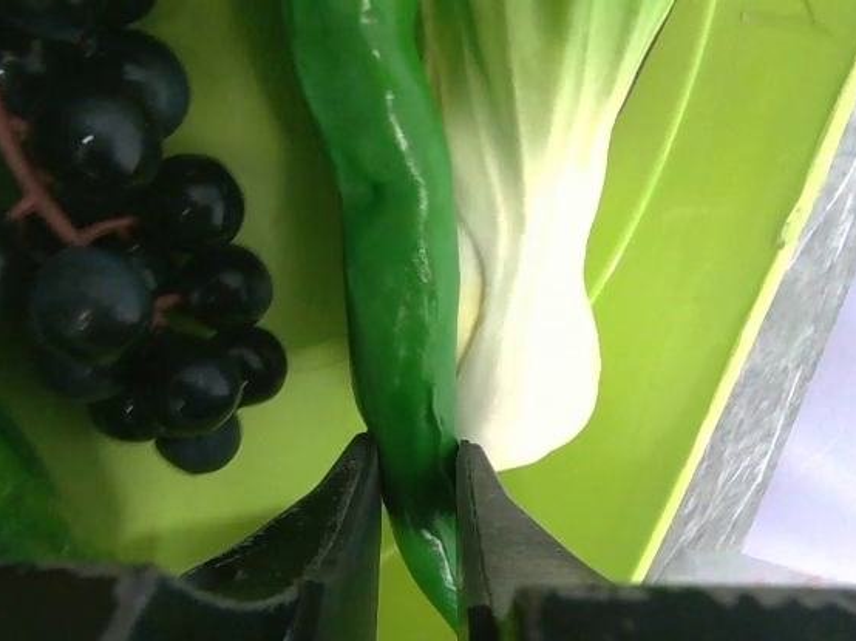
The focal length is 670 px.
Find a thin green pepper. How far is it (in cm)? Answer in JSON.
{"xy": [365, 88], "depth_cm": 10.5}
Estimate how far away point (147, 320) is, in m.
0.107
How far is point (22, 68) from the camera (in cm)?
9.1
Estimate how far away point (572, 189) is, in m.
0.131
